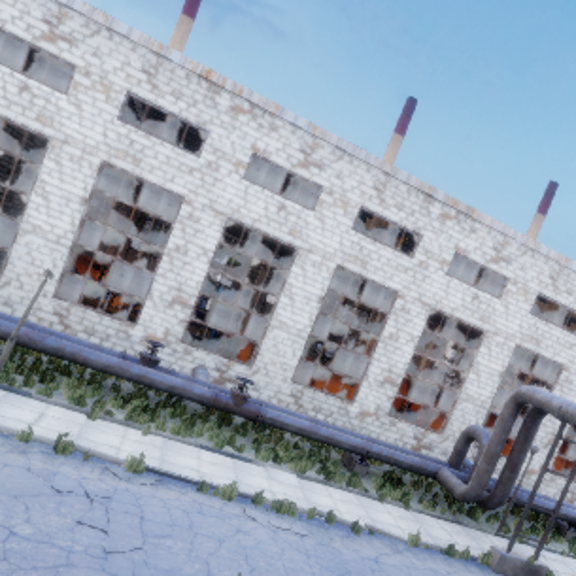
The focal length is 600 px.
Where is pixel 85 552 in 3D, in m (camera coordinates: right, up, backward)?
(-3.27, -4.38, -10.16)

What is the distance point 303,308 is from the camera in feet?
81.3

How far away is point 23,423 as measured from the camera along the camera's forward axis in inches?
598

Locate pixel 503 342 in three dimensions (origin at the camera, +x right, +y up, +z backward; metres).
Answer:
(9.72, -2.42, -25.99)

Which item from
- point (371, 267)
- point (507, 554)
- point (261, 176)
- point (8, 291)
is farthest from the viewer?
point (261, 176)

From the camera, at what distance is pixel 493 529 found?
65.6 ft

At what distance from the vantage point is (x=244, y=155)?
2423 cm

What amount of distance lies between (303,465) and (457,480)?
570 centimetres

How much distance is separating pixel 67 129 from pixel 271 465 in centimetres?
1355

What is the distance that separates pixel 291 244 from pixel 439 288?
645 centimetres

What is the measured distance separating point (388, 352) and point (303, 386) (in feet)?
12.7

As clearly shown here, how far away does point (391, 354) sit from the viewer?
83.1 feet

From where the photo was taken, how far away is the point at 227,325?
39.3 metres

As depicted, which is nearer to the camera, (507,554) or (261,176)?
(507,554)

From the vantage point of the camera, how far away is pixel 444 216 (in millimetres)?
25335

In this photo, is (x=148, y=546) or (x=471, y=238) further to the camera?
(x=471, y=238)

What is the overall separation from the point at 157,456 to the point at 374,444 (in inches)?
322

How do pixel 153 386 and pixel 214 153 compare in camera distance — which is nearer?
pixel 153 386

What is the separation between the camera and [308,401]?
81.9 feet

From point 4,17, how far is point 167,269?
29.6 ft

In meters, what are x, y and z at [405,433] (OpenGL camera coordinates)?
(5.16, -6.40, -25.59)

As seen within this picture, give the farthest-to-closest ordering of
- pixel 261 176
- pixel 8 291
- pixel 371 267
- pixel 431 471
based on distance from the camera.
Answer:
pixel 261 176 > pixel 371 267 > pixel 8 291 > pixel 431 471

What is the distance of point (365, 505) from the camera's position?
58.3ft
